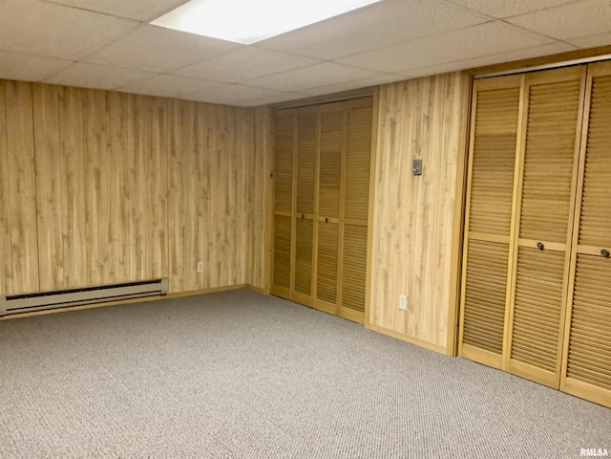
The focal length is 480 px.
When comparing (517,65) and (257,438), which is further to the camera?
(517,65)

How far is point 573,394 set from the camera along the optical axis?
3.13 meters

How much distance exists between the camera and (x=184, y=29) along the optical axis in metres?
2.69

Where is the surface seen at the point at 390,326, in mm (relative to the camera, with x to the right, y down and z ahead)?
(755, 856, 4258)

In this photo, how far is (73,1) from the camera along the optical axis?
88.3 inches

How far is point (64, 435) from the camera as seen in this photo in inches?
99.3

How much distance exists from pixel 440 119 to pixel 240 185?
2.83m

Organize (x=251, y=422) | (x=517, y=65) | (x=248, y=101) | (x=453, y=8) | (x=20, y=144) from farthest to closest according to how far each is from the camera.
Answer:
1. (x=248, y=101)
2. (x=20, y=144)
3. (x=517, y=65)
4. (x=251, y=422)
5. (x=453, y=8)

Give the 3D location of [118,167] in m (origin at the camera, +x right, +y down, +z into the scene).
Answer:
(-1.94, -0.64, 5.00)

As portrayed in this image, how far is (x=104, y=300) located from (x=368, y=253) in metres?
2.78

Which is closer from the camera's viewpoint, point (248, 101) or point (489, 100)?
point (489, 100)

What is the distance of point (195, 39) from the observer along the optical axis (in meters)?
2.86

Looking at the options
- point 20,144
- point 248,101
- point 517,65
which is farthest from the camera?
point 248,101

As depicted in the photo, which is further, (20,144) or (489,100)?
(20,144)

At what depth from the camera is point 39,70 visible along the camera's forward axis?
12.5ft

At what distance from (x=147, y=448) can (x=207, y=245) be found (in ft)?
11.3

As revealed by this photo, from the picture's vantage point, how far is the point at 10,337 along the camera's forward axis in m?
4.02

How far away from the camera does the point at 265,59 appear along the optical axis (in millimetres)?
3299

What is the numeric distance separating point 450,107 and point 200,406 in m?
2.78

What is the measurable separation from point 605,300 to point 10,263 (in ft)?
15.8

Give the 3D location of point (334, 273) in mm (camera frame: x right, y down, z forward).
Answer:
(293, 447, 4859)

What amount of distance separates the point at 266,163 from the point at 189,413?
3366mm

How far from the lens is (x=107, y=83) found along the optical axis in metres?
4.34
